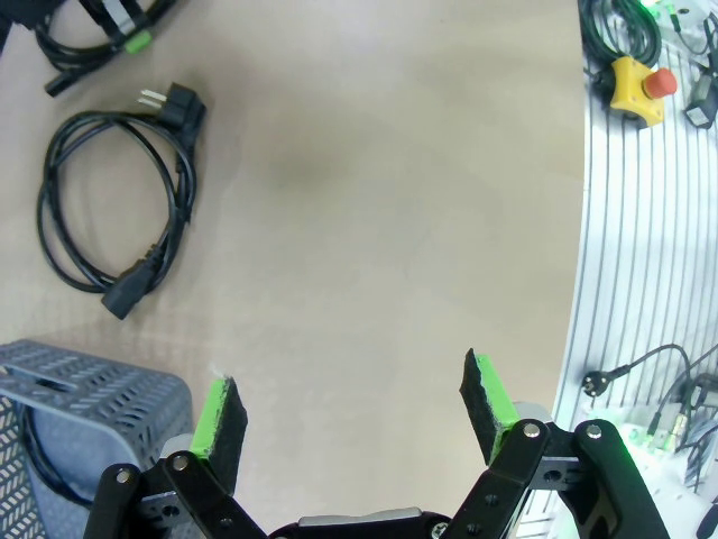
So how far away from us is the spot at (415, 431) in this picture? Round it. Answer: about 0.32 meters
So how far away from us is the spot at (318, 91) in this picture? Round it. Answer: about 0.29 meters
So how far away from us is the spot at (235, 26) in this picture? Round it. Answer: about 0.28 meters
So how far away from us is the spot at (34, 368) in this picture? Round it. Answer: about 0.23 meters
